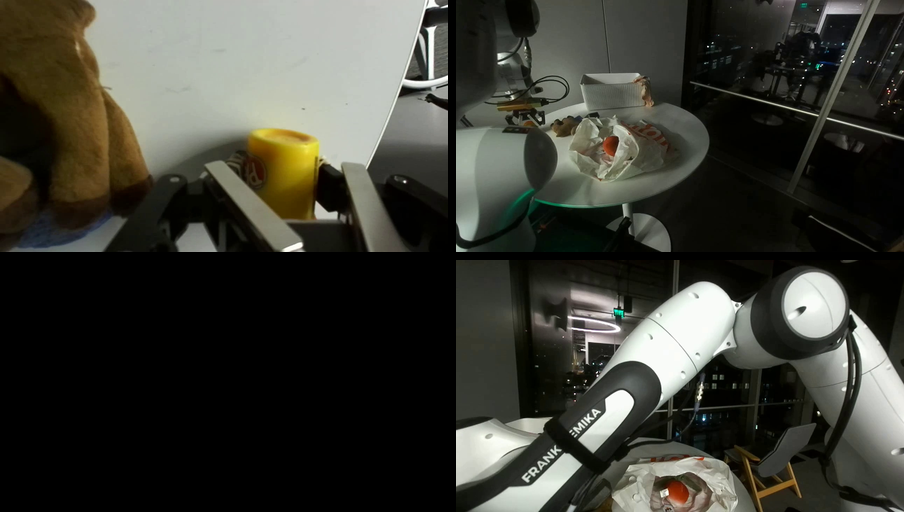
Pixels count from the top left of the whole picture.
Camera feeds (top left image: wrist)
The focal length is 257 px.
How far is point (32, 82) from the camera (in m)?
0.11
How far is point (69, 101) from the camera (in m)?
0.11
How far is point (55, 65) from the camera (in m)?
0.11
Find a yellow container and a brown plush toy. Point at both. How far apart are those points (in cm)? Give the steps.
Yellow container: at (285, 174), depth ≈ 12.8 cm
Brown plush toy: at (70, 105), depth ≈ 11.4 cm
Difference in the image plane ≈ 10.4 cm
Depth difference = 12.8 - 11.4 = 1.4 cm
Straight-line distance = √(difference in the image plane² + depth difference²) = √(10.4² + 1.4²) = 10.5 cm
